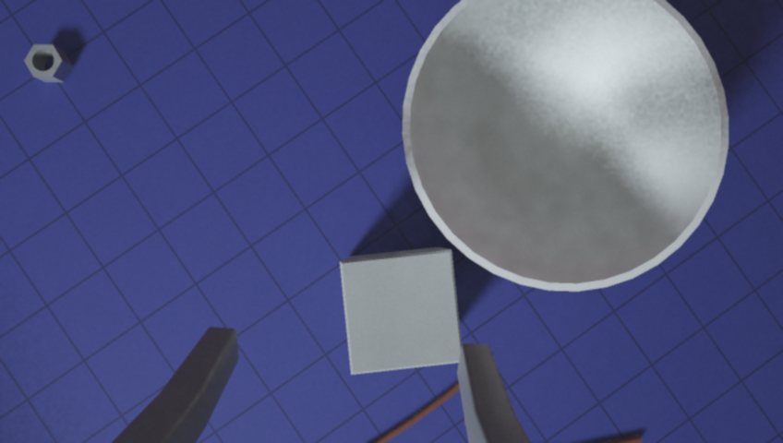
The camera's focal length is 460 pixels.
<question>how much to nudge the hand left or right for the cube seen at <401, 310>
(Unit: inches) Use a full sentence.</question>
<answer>The side-to-side move that centers the gripper on the cube seen at <401, 310> is 0.7 inches right.</answer>
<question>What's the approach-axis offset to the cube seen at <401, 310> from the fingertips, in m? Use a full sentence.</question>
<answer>Along where the gripper points, the separation between its tips and the cube seen at <401, 310> is 0.036 metres.</answer>
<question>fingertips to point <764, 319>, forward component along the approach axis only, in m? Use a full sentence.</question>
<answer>The forward distance from the fingertips along the approach axis to point <764, 319> is 0.080 metres.</answer>
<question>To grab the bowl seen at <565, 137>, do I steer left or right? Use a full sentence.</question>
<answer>To center on the bowl seen at <565, 137>, the arm must translate right.</answer>
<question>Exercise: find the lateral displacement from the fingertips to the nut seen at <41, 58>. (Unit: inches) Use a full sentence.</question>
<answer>The horizontal offset in the image from the tool tip to the nut seen at <41, 58> is 6.5 inches left.</answer>
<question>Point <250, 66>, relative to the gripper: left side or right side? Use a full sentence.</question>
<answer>Aligning the TCP with point <250, 66> requires a shift to the left.</answer>
